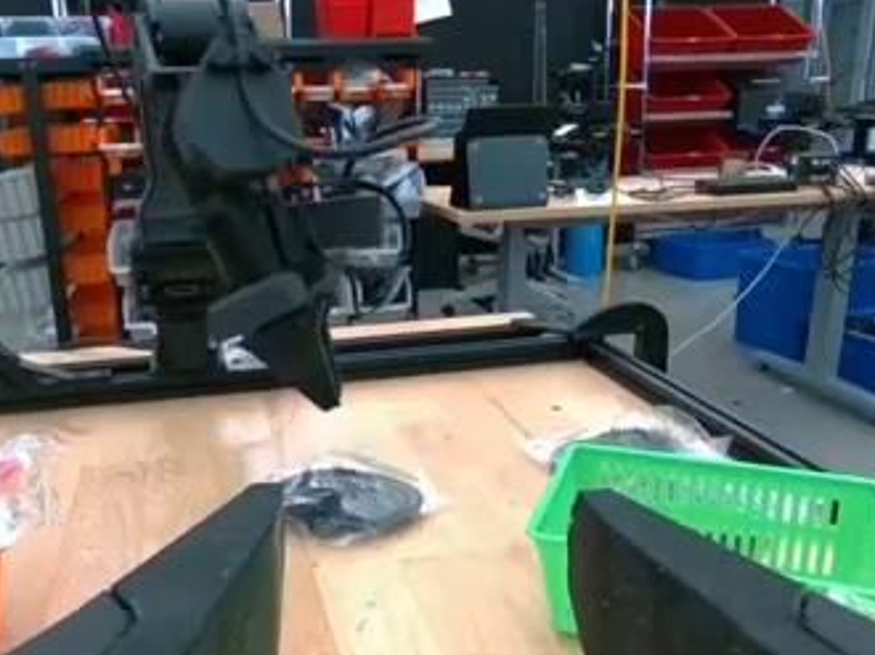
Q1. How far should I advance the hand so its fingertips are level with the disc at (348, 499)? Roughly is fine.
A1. approximately 38 centimetres

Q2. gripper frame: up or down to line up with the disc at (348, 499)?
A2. down

